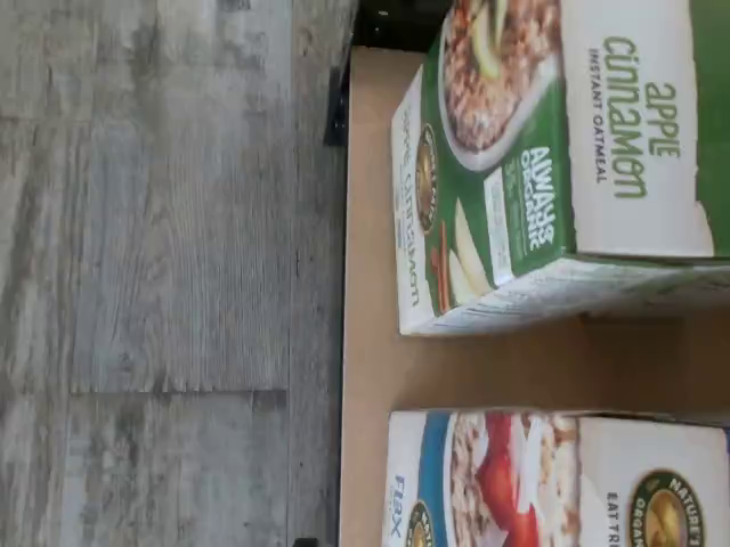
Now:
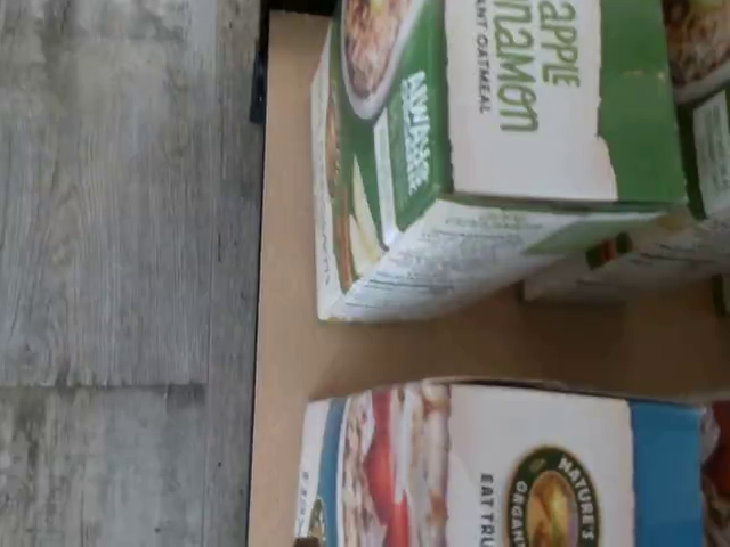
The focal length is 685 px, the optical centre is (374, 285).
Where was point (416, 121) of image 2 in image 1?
[540, 188]
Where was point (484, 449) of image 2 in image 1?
[609, 472]
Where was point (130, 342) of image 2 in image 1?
[218, 351]
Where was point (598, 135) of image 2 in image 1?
[696, 200]
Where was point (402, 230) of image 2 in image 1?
[517, 276]
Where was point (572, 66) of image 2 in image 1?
[673, 139]
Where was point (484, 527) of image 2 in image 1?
[611, 536]
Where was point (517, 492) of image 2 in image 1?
[637, 508]
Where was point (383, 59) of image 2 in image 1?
[498, 125]
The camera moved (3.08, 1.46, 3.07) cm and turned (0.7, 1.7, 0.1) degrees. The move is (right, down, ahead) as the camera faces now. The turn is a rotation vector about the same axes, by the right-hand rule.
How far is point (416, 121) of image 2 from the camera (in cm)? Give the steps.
Same point in image 1: (540, 188)
Lens distortion: small
With the camera's turn undone = (540, 188) rotated by (-0.7, -1.7, -0.1) degrees = (518, 197)
Disparity in x = 518 - 416 = 102 px
Pixels from centre = 518 - 374 = 144 px
Depth = (focal length * move right - pixels from centre * move ahead) / disparity = (685 * 3.08 - 144 * 3.07) / 102 = (2109.8 - 442.08) / 102 = 1667.72 / 102 = 16.4 cm
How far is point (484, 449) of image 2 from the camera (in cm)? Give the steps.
Same point in image 1: (609, 472)
Lens distortion: small
With the camera's turn undone = (609, 472) rotated by (-0.7, -1.7, -0.1) degrees = (588, 479)
Disparity in x = 588 - 484 = 104 px
Pixels from centre = 588 - 374 = 214 px
Depth = (focal length * move right - pixels from centre * move ahead) / disparity = (685 * 3.08 - 214 * 3.07) / 104 = (2109.8 - 656.98) / 104 = 1452.82 / 104 = 14.0 cm
